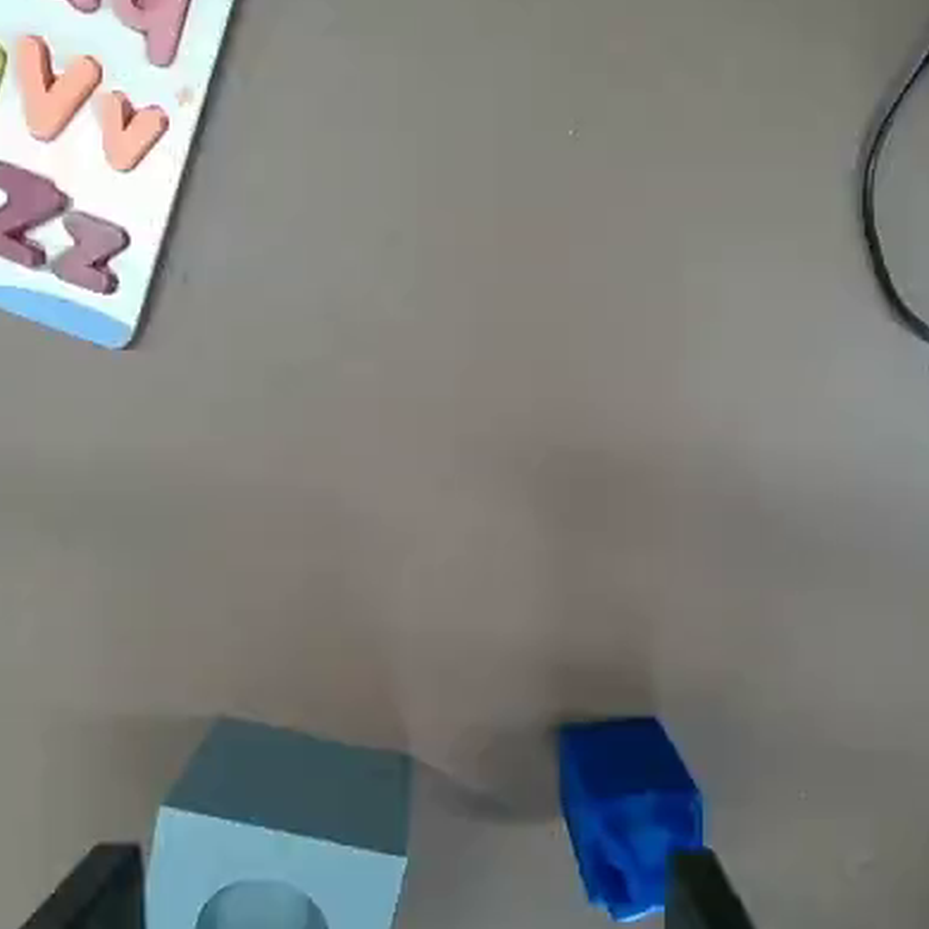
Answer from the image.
Taking x as the pixel column, increasing rightward, which object would argmax over x return: the blue toy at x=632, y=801 or the grey cube-shaped block at x=277, y=861?
Answer: The blue toy
From the camera's angle, does the blue toy head right if it's pushed at the grey cube-shaped block at x=277, y=861?
Answer: No
